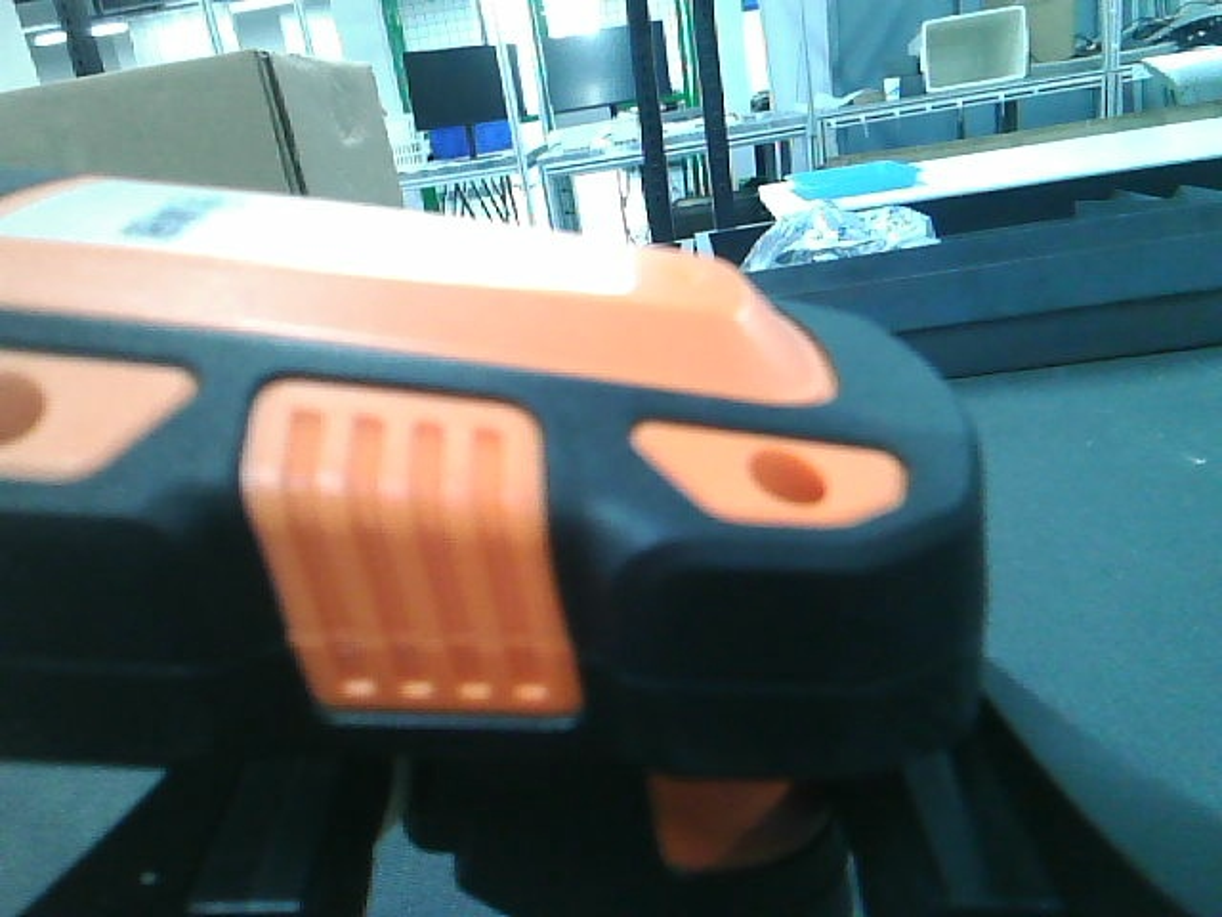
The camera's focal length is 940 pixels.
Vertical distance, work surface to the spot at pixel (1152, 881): 7 in.
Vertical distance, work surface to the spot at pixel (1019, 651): 0 in.
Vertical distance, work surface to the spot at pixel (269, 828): 7 in.
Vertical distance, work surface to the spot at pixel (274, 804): 7 in.
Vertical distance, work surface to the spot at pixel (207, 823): 7 in.
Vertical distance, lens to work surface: 9 in.
